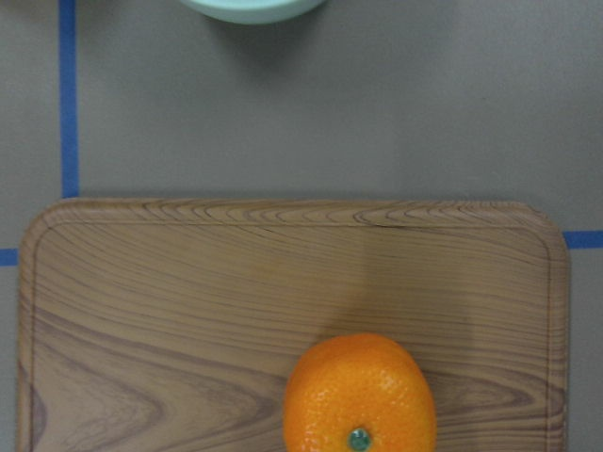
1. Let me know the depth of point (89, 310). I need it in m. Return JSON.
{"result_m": 0.238}
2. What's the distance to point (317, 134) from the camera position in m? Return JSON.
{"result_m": 0.252}
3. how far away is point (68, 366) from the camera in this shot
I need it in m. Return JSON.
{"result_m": 0.238}
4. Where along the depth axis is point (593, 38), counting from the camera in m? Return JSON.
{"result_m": 0.251}
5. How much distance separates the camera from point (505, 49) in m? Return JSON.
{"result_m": 0.251}
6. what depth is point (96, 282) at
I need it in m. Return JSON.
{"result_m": 0.239}
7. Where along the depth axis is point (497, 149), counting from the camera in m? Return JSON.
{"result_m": 0.250}
